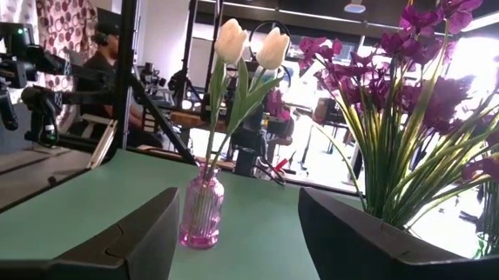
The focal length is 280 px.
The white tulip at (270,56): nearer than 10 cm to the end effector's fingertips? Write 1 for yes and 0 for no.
0

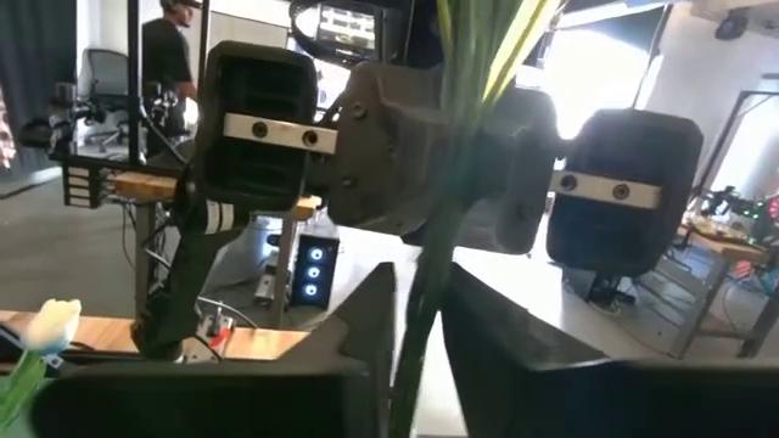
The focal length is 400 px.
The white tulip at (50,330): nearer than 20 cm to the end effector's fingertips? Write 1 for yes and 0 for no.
0

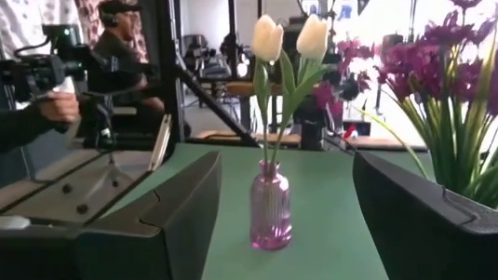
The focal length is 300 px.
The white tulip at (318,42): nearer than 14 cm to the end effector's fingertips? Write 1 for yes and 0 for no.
0

